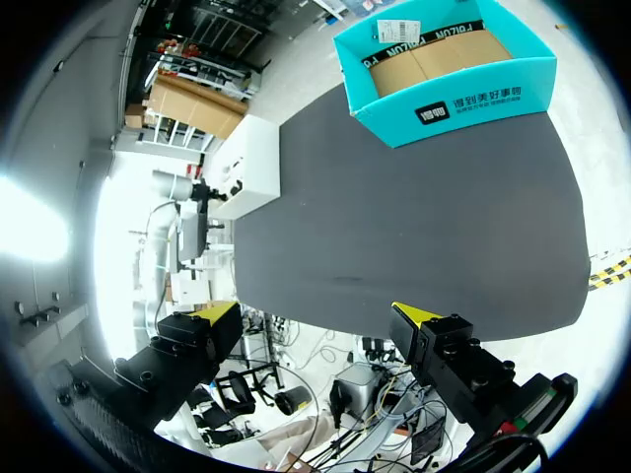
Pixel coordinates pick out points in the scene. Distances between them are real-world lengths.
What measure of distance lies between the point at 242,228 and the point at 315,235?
459 mm

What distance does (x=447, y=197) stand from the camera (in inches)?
13.07

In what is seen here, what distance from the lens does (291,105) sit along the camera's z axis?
208.1 cm

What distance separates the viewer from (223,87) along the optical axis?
8.425 ft

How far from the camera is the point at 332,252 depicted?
52.0cm

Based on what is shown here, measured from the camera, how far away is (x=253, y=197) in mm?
660

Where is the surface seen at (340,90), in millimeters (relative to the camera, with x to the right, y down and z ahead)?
(71, -435, 527)

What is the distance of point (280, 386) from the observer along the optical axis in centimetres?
182.7

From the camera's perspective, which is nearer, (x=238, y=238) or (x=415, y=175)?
(x=415, y=175)

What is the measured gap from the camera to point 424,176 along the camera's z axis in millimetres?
365

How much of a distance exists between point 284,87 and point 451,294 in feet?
9.476

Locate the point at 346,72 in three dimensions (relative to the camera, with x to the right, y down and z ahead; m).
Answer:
(0.058, -0.320, 0.324)

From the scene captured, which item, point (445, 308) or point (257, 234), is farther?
point (257, 234)

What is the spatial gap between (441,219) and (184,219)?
7.733 feet

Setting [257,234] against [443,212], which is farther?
[257,234]

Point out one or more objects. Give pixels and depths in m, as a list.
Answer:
- teal box [444,99]: 0.233 m

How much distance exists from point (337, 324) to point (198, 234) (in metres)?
1.507

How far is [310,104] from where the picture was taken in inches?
24.37
